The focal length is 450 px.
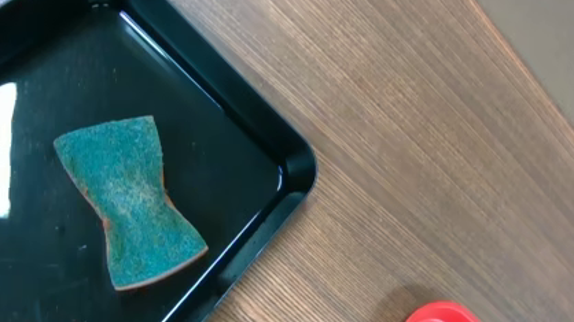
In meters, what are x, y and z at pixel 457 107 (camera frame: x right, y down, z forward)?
(0.159, -0.050, 0.405)

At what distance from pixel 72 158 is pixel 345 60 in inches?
8.51

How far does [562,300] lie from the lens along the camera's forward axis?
0.41m

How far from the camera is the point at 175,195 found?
29.4cm

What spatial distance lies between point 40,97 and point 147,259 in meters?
0.12

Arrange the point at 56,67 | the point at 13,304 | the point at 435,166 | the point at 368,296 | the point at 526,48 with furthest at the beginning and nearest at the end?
the point at 526,48 > the point at 435,166 > the point at 368,296 > the point at 56,67 > the point at 13,304

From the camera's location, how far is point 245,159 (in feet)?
1.03

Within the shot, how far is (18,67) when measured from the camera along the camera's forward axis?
278 millimetres

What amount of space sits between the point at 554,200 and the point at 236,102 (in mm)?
339

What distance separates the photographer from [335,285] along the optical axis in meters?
0.32

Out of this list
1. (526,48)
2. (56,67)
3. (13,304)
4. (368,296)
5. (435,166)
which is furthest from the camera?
(526,48)

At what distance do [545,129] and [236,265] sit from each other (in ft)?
1.17

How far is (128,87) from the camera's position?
29.8 cm

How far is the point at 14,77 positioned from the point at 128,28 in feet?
0.24

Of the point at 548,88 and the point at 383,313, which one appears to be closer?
the point at 383,313

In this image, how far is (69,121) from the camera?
28.1 cm

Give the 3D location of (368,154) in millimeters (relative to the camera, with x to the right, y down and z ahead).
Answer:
(67, -5, 358)

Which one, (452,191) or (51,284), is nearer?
(51,284)

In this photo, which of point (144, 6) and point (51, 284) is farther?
point (144, 6)

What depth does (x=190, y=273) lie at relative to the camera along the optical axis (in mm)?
286

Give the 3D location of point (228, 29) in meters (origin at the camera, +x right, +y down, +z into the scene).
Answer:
(-0.041, -0.095, 0.336)

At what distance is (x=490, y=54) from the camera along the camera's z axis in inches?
17.16

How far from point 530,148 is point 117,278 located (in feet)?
1.29
